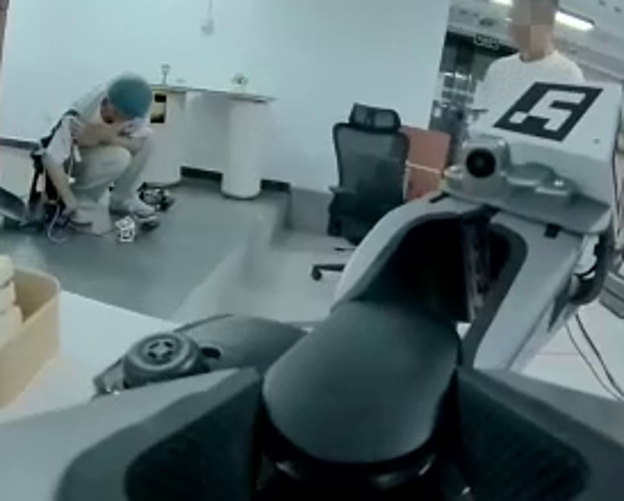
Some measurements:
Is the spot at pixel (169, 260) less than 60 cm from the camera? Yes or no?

No

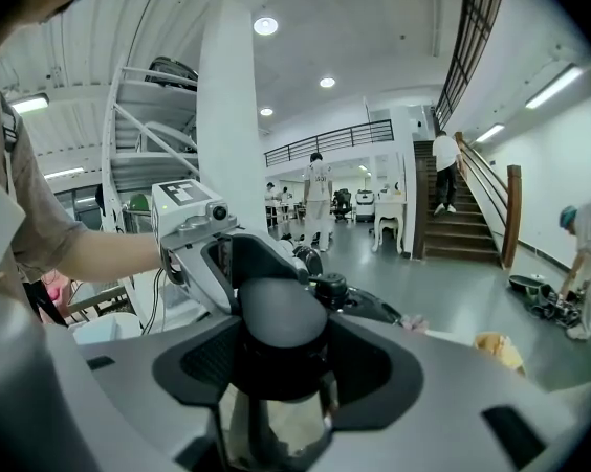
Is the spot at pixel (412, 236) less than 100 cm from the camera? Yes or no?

No

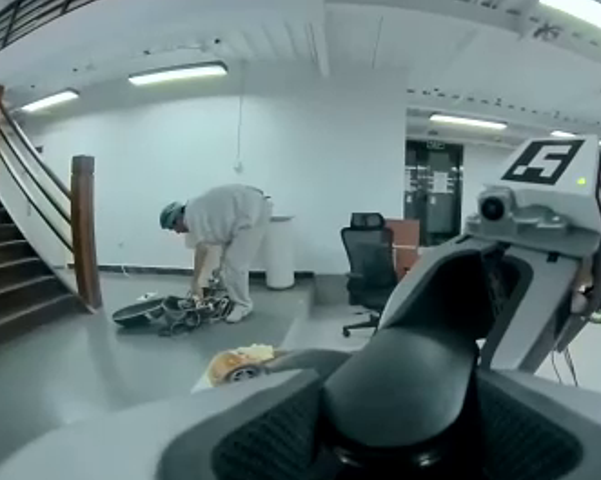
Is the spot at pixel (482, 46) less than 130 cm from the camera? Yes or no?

No

